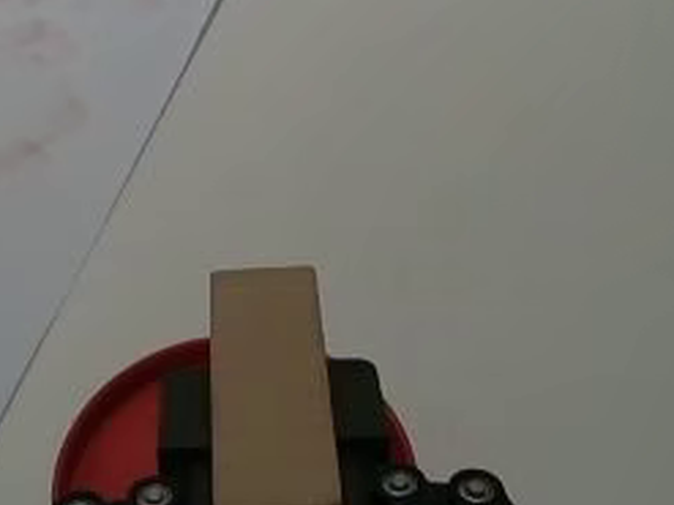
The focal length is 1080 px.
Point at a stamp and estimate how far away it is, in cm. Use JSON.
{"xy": [274, 429], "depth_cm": 15.1}
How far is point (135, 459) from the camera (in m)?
0.198
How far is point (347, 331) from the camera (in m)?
0.231
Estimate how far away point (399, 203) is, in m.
0.262
